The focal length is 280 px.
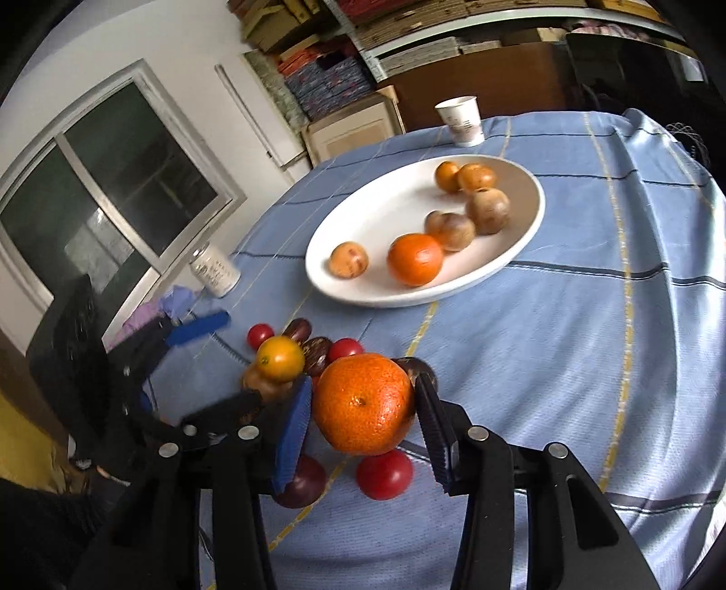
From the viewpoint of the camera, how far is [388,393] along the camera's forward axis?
0.349 ft

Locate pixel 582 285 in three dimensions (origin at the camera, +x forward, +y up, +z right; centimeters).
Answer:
(16.5, 1.8, 16.5)

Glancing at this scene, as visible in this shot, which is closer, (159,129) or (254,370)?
(254,370)

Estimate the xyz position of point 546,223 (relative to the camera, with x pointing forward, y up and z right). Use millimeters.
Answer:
(219, 82, 174)

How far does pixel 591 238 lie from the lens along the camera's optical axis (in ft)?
0.597

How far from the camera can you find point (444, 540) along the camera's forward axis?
0.361 ft

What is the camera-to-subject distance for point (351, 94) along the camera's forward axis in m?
1.224

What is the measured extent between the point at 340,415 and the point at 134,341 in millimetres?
201

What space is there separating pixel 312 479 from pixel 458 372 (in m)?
0.119

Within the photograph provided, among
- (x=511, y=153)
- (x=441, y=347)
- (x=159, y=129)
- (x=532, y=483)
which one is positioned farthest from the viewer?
(x=159, y=129)

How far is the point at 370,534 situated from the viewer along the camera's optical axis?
12.9 centimetres

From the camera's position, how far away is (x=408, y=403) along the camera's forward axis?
0.109 metres

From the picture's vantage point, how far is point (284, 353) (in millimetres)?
199

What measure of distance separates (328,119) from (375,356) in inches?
65.17

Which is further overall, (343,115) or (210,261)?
(343,115)

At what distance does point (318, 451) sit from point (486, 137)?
0.530 metres

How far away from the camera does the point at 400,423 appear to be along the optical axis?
10.5 centimetres
